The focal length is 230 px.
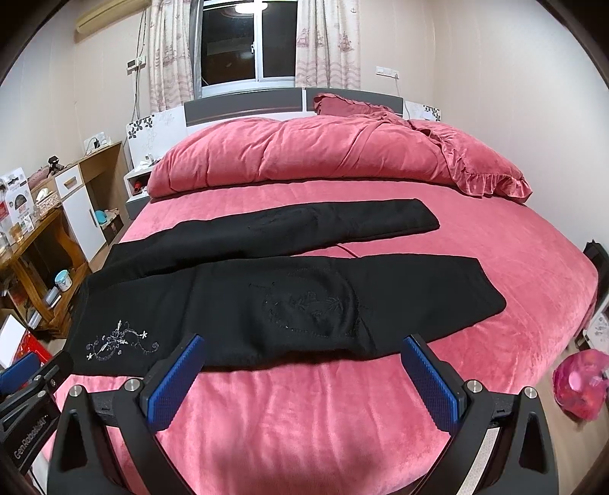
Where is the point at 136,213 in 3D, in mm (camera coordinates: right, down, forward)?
(-1277, -402, 1438)

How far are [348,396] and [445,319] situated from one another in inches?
7.35

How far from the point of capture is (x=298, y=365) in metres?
0.274

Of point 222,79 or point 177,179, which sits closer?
point 177,179

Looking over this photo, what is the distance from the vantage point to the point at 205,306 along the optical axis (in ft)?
1.044

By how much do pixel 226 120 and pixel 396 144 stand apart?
1.412 meters

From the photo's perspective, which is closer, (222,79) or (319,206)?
(319,206)

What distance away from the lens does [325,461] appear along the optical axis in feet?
0.588

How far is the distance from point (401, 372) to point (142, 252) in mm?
488

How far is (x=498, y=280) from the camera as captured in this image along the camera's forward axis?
35.5cm

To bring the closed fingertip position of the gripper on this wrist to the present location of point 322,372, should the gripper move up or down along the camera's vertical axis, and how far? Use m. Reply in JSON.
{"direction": "down", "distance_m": 0.095}

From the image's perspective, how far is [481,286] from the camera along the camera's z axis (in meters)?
0.340

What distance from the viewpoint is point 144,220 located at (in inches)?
23.69

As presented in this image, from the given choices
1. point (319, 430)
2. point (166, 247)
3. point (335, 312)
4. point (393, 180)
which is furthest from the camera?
point (393, 180)

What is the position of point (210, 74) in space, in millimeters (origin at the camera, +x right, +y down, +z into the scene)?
(-801, -1654, 1406)

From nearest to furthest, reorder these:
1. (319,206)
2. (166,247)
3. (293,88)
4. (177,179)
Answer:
(166,247) → (319,206) → (177,179) → (293,88)

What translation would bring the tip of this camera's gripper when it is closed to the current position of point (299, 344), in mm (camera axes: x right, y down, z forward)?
(-5, 55, 131)

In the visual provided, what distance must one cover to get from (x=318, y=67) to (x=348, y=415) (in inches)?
83.14

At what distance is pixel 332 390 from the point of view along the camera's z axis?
24.7cm

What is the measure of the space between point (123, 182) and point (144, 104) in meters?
0.757

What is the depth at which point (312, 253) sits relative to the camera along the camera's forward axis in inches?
16.61

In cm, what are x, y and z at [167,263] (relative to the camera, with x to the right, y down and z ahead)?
(-24.6, -0.3, 37.6)

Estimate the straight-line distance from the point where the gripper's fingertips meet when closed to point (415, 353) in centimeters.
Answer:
6.3

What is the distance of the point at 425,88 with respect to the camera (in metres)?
1.653

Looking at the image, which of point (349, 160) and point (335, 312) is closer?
point (335, 312)

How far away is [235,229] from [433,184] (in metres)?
0.747

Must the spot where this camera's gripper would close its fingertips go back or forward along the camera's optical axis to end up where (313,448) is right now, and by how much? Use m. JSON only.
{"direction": "forward", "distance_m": 0.063}
